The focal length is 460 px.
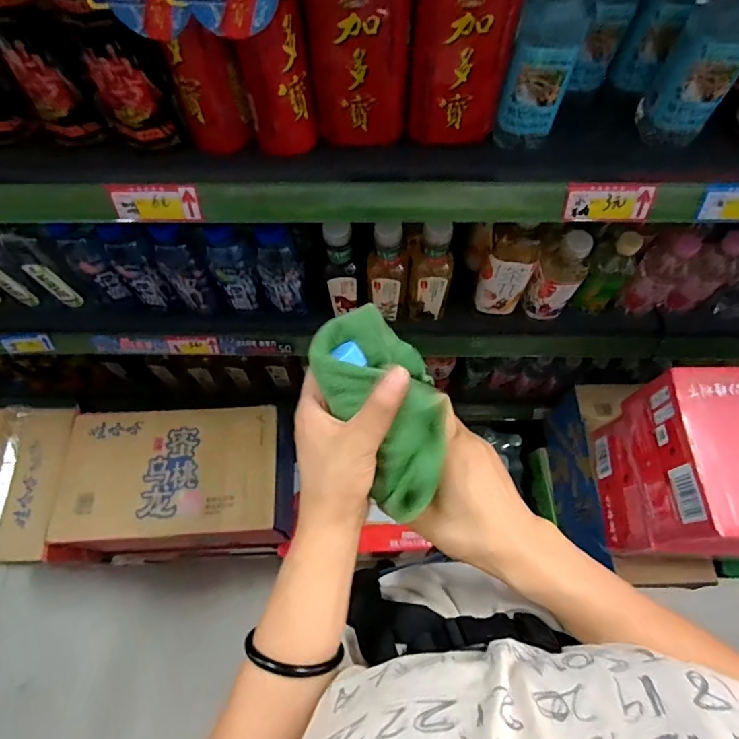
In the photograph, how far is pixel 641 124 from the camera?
47.3 cm

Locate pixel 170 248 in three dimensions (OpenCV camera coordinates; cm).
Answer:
(-27.9, -17.0, 64.5)

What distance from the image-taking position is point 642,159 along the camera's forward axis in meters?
0.480

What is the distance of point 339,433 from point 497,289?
1.499 feet

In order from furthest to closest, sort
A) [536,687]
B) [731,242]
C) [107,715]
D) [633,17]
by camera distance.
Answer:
1. [107,715]
2. [731,242]
3. [633,17]
4. [536,687]

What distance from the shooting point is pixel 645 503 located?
0.681m

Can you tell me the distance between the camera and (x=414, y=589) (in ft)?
1.354

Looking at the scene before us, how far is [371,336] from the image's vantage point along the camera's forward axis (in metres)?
0.362

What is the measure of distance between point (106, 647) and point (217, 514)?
35.75 inches

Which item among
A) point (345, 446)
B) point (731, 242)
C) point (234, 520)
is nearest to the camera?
point (345, 446)

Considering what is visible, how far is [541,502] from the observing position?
1.077 m

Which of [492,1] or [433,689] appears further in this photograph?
[492,1]

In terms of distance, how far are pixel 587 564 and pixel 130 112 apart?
1.783ft

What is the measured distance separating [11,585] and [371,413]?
4.974 ft

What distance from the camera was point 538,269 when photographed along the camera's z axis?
684 millimetres

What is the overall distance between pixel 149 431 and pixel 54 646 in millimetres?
918

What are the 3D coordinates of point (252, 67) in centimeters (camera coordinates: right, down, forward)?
(-10.3, -26.4, 39.9)

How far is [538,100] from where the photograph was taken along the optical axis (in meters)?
0.422

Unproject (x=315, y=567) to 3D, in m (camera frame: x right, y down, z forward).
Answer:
(-0.037, 0.136, 0.321)

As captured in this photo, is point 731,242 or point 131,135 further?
point 731,242

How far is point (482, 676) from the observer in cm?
25.6

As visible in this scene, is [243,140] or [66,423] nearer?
[243,140]

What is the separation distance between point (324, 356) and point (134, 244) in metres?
0.464
